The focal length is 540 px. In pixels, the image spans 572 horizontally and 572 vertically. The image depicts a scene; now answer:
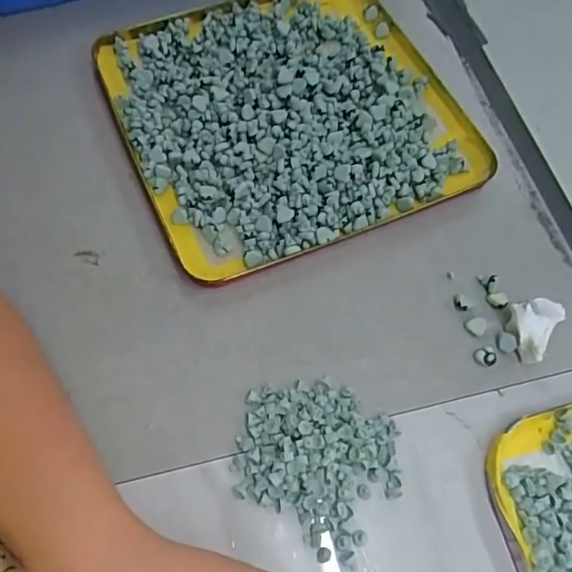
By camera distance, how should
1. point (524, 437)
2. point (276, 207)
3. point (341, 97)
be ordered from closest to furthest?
point (524, 437) → point (276, 207) → point (341, 97)

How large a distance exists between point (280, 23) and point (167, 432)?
1.073 ft

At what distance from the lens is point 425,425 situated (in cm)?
32.7

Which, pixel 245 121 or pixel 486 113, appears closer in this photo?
pixel 245 121

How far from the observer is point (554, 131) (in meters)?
0.429

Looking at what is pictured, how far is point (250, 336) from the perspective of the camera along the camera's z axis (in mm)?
341

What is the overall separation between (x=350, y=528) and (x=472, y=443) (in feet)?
0.298

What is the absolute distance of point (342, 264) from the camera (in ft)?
1.230

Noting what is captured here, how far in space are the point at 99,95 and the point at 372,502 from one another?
0.358m

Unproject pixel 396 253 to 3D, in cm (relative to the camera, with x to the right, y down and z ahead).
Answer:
(7.6, -2.2, 38.1)

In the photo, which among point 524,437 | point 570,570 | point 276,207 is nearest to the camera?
point 570,570

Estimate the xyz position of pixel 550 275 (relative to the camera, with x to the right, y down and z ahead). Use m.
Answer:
(0.178, -0.007, 0.375)

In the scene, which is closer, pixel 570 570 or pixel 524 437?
pixel 570 570

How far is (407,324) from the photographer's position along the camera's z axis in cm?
35.7

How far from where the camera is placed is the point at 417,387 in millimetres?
335

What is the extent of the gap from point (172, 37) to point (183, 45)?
0.013 m

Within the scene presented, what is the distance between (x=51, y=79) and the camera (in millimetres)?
448

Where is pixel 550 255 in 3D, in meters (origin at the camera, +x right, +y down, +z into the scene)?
(0.182, -0.021, 0.385)

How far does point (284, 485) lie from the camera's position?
0.297m

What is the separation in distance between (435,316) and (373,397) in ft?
0.234

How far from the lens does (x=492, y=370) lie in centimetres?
34.3

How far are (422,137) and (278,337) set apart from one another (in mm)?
187
